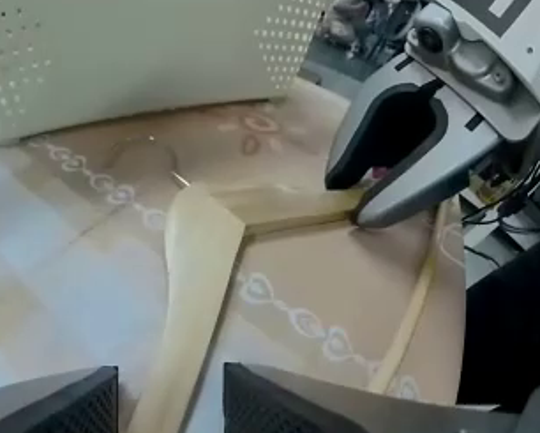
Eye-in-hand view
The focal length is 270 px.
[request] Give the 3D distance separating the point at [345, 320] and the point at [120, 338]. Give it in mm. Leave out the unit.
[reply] 116
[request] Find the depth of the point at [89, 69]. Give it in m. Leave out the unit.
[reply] 0.148
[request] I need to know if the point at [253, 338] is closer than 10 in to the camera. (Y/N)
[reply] Y.
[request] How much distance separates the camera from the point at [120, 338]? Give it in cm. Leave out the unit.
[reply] 9.9
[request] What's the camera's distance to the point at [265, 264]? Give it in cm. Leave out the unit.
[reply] 15.2
